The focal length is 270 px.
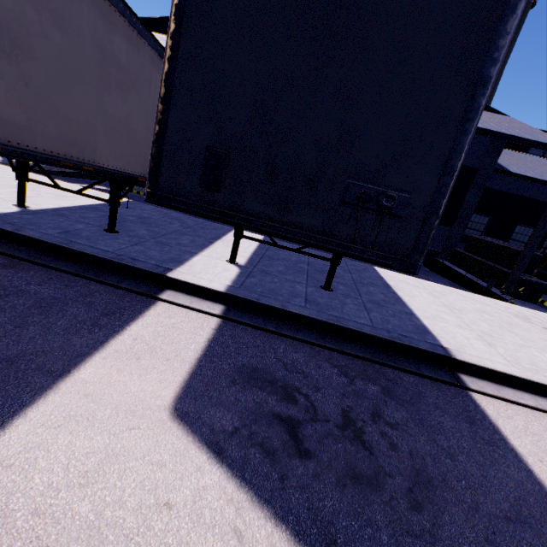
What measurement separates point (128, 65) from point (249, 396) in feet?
19.9

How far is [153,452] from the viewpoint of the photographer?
2.21 meters

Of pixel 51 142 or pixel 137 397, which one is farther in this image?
pixel 51 142

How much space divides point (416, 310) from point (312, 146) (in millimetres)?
5278

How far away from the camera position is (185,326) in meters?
3.96

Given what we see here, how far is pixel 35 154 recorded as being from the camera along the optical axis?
150 inches

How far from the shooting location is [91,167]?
4.79m

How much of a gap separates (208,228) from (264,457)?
733 centimetres

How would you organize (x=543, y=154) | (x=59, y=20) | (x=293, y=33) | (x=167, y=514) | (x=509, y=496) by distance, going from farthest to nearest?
(x=543, y=154), (x=59, y=20), (x=509, y=496), (x=293, y=33), (x=167, y=514)

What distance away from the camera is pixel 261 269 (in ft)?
20.6

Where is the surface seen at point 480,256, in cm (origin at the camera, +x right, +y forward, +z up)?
(1070, 1412, 86)

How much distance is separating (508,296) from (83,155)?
1529 centimetres

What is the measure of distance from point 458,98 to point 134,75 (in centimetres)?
570

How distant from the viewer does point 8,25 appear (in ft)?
10.3

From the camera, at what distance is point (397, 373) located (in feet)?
13.6

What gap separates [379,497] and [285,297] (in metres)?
3.24

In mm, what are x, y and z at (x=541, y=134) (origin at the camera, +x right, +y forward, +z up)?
(11213, 11445, 5812)

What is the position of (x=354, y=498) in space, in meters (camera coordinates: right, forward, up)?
(0.67, 2.26, -1.86)

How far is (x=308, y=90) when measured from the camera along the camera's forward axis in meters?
2.20

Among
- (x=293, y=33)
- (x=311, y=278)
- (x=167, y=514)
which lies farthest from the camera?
(x=311, y=278)

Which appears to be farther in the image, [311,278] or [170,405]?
[311,278]

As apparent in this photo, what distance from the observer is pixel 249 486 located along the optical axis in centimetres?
215

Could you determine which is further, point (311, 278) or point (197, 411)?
point (311, 278)
